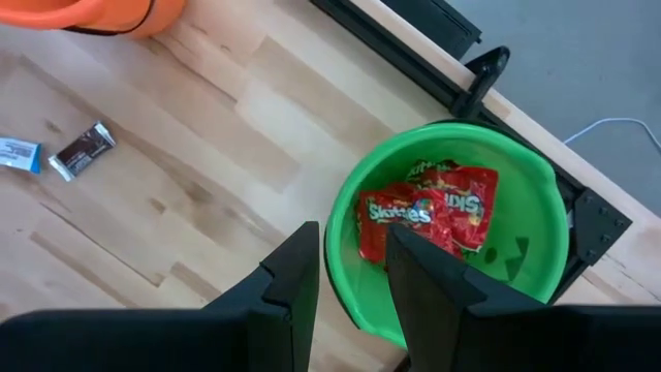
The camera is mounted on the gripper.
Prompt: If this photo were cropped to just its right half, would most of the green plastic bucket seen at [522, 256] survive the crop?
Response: Yes.

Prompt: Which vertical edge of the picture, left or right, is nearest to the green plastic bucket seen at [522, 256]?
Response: Right.

